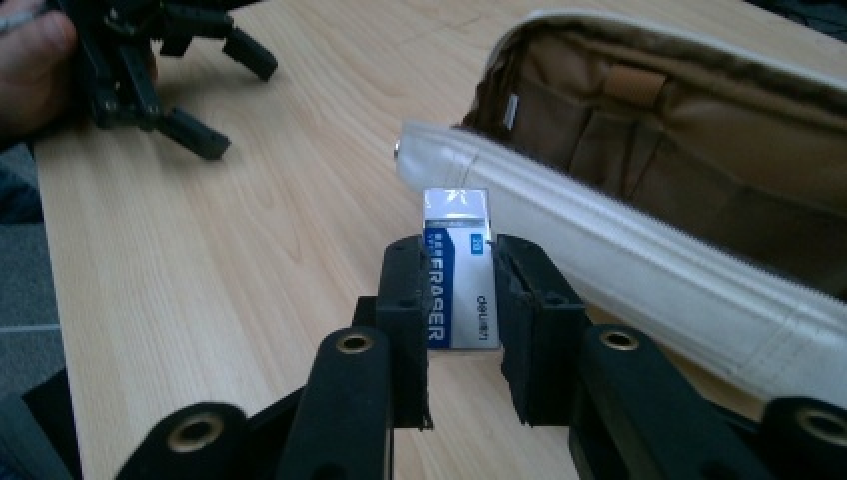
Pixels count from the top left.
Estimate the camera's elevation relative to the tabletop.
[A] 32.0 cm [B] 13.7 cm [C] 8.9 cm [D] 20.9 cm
D
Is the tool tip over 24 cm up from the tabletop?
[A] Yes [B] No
B
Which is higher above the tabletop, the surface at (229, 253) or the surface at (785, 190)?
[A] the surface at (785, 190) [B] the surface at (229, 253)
A
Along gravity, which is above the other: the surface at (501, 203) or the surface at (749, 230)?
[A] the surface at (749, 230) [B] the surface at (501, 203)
B
